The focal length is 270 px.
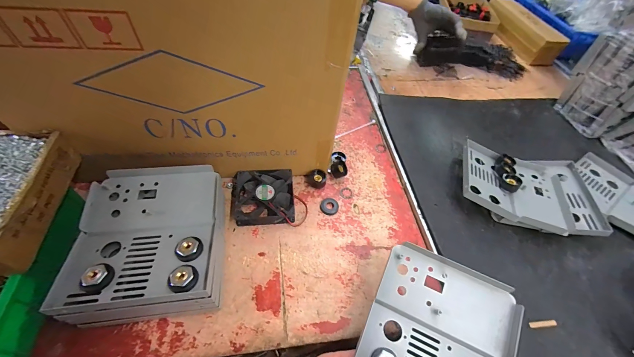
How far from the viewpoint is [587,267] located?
16.38 inches

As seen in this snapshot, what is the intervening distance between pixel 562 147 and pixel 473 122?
7.79 inches

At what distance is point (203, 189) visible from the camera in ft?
1.211

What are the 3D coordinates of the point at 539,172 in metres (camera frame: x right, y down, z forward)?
(0.430, -0.011, 0.522)

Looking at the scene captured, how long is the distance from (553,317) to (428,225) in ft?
0.620

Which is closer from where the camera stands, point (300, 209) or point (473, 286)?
point (473, 286)

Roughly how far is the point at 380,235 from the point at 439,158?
0.751 feet

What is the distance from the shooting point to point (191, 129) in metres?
0.374

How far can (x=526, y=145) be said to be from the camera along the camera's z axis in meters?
0.593

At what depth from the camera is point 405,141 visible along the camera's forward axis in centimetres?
56.3

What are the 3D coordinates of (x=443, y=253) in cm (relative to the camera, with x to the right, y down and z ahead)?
(19.1, 11.4, 41.0)

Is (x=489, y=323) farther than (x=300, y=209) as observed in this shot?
No

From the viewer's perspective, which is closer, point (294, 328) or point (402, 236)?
point (294, 328)

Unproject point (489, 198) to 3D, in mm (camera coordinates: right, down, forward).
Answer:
(293, 34, 459)

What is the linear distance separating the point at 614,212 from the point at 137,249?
781mm

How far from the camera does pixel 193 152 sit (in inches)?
16.53

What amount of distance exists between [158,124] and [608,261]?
707 mm

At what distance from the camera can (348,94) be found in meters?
0.655

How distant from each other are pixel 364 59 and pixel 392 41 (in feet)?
0.606

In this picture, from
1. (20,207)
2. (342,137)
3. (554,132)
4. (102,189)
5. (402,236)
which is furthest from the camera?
(554,132)

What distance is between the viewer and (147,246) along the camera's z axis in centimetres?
32.8

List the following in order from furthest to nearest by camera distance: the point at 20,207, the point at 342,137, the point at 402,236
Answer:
the point at 342,137, the point at 402,236, the point at 20,207

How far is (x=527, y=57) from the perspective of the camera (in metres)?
0.855
